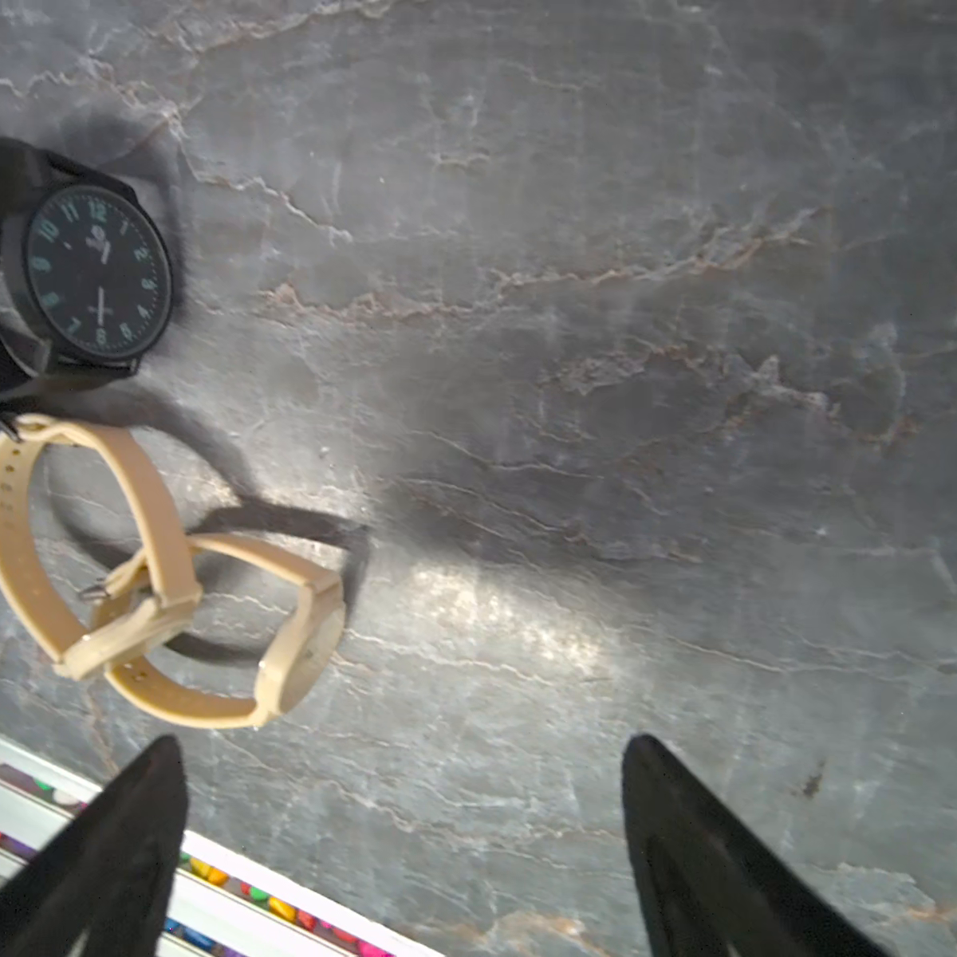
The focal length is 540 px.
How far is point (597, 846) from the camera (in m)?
0.162
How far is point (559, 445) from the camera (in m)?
0.143
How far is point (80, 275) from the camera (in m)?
0.128
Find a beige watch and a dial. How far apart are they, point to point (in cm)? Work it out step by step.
Beige watch: at (127, 629), depth ≈ 13.0 cm
Dial: at (96, 257), depth ≈ 13.0 cm
Difference across the image ≈ 8.5 cm
Depth difference = 13.0 − 13.0 = 0.0 cm
Total distance = √(difference across the image² + depth difference²) = √(8.5² + 0.0²) = 8.5 cm
